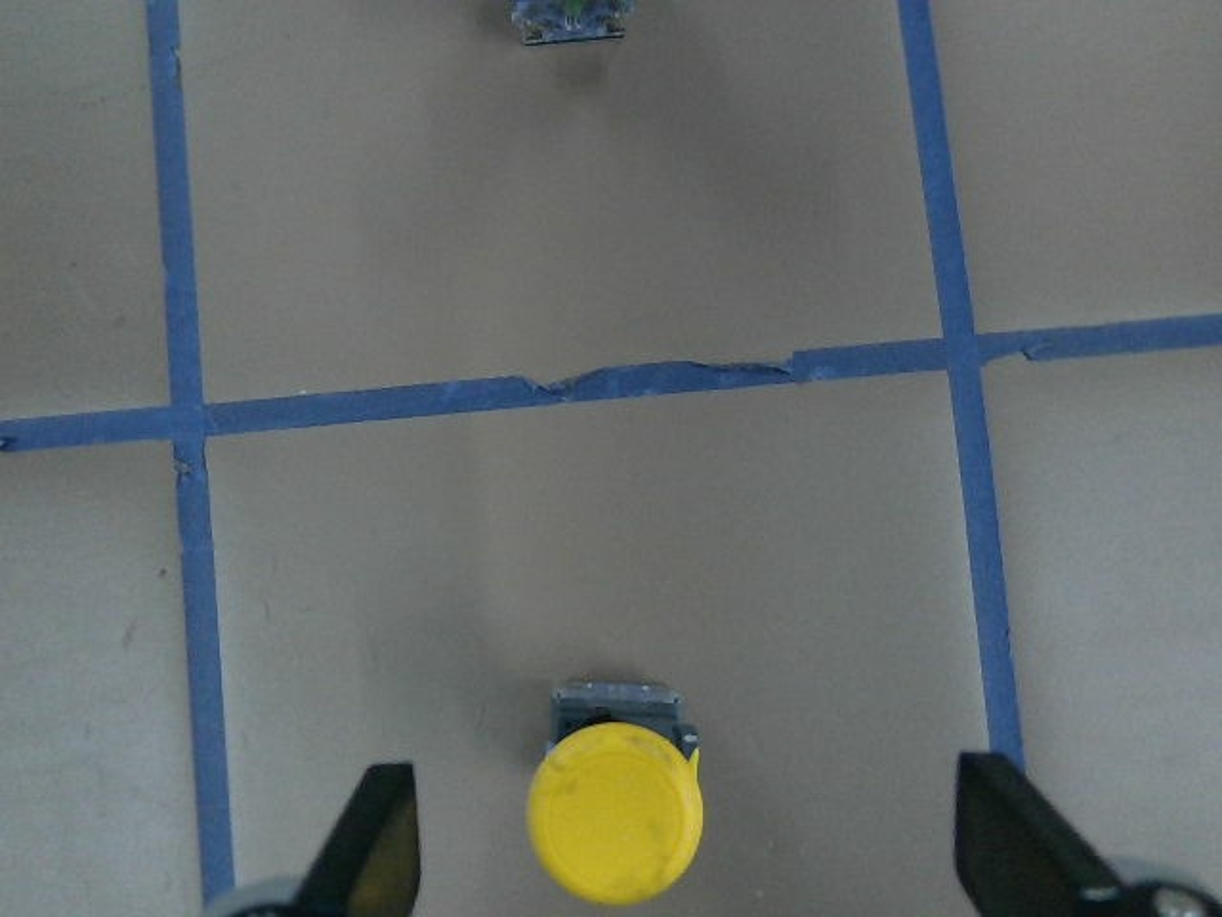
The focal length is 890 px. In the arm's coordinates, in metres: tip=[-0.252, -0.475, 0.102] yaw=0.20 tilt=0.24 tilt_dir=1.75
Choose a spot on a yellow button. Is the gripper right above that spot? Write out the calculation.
Yellow button: at (617, 807)
Where the gripper would land: (669, 741)
Error right in the image: about -0.012 m
Error up in the image: about -0.014 m
Image right, in the arm's axes = (cos(yaw), sin(yaw)) = (cos(0.20), sin(0.20)) = (0.980, 0.199)
Image up, in the arm's axes = (-sin(yaw), cos(yaw)) = (-0.199, 0.980)
Move = error right * image right + error up * image up = -0.012 * (0.980, 0.199) + (-0.014) * (-0.199, 0.980) = (-0.009, -0.016) m
Goal = tip + move = (-0.252, -0.475) + (-0.009, -0.016) = (-0.261, -0.491) m
Length of the move = sqrt((-0.009)^2 + (-0.016)^2) = 0.018 m
Lined up (within 0.02 m)? 0.018 < 0.02, so yes
